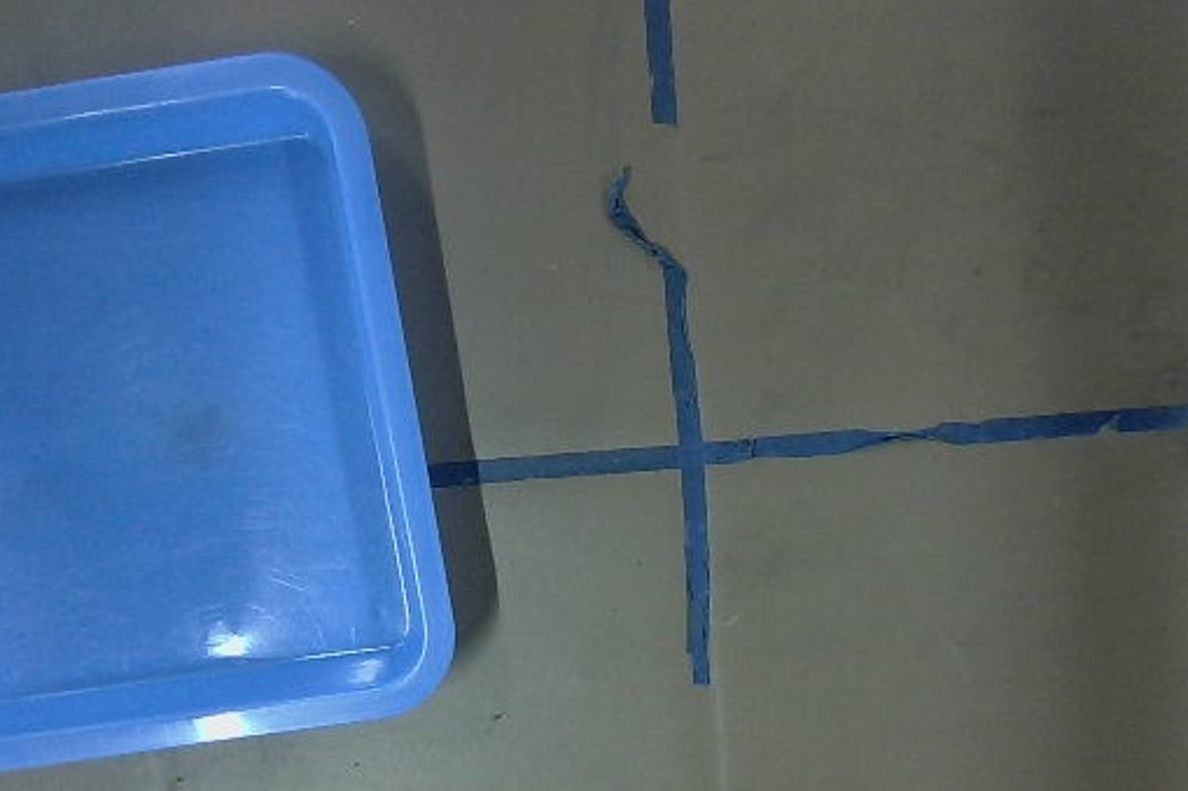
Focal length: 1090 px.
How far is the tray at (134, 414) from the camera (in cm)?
43.4
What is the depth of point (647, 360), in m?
0.457
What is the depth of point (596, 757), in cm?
48.7
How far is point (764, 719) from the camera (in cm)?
48.4
